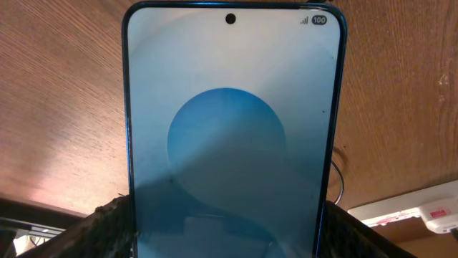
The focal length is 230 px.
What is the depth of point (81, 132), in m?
0.215
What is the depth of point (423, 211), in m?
0.357
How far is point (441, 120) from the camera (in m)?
0.242
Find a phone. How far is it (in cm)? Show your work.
Position in the image: (234, 64)
Opposite edges: (127, 129), (334, 129)
Apparent size = 334 - 127 = 207 px
Actual size ≈ 7.2 cm
Depth = focal length × actual size / apparent size = 230 × 7.2 / 207 = 8.0 cm
